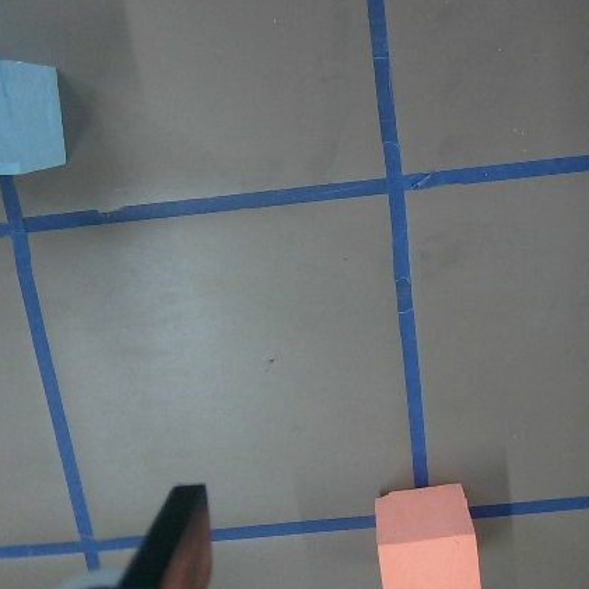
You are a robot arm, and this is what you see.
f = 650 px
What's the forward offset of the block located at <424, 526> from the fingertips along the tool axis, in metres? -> 0.238m.
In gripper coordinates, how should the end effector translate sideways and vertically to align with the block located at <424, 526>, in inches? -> Right by 1.3in / down by 5.4in.
